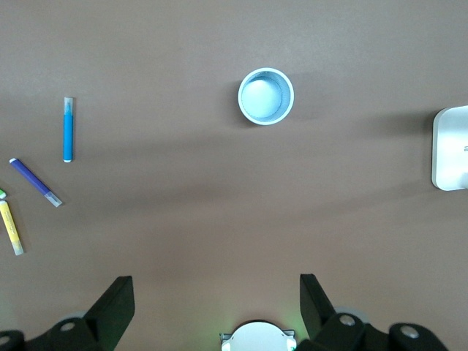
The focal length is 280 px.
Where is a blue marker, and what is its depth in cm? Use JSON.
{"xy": [69, 129], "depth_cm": 56.7}
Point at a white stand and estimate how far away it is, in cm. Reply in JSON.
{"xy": [450, 151], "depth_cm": 55.6}
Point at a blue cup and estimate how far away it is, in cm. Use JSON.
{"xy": [265, 96], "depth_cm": 54.2}
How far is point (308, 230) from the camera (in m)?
0.627
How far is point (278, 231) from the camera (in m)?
0.629
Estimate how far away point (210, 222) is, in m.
0.627
